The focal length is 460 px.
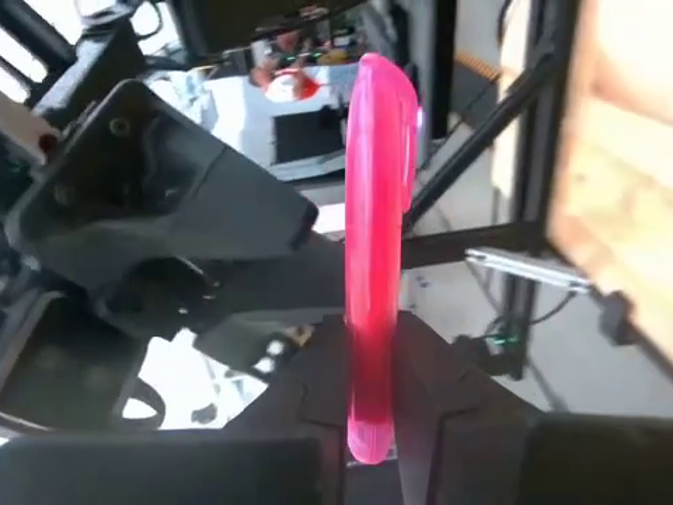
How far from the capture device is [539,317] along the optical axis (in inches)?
27.23

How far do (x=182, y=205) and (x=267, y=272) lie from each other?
0.038 metres

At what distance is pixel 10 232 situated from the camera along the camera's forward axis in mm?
115

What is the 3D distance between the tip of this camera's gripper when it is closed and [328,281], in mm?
22

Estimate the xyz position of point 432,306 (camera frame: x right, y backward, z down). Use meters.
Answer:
(1.026, -4.925, 0.582)

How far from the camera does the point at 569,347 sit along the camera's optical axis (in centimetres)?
61.2

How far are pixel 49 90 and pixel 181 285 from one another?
7.6 centimetres

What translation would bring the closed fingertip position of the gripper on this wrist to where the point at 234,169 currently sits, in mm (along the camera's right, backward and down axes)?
(-32, -4, -40)

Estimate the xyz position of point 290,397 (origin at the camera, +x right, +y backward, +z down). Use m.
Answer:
(-0.007, -0.065, 0.021)

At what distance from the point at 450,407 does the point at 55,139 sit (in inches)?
5.04

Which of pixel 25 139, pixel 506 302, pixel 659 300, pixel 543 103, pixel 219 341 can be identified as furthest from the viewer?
pixel 506 302

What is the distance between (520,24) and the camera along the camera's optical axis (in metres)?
0.593

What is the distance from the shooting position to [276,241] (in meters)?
0.110

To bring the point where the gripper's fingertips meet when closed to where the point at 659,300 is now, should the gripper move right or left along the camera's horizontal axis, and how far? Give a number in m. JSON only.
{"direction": "right", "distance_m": 0.294}

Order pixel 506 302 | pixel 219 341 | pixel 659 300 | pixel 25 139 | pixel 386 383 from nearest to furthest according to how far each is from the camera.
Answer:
1. pixel 386 383
2. pixel 25 139
3. pixel 219 341
4. pixel 659 300
5. pixel 506 302

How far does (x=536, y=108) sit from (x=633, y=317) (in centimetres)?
26.9

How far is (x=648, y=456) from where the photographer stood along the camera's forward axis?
0.036m

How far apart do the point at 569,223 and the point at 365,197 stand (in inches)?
21.68

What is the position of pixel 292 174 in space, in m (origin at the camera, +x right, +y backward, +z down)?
(-0.483, -4.906, -0.839)

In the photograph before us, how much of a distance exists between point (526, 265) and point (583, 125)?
178mm

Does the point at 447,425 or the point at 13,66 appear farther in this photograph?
the point at 13,66

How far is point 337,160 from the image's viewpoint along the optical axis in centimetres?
473.8

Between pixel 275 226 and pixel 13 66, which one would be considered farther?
pixel 13 66

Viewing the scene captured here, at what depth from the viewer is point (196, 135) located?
120 mm

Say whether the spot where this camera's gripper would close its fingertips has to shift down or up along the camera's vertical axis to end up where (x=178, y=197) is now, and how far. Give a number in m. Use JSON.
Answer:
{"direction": "up", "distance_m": 0.034}

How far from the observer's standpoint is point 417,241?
2.038ft

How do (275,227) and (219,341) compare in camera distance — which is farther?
(219,341)
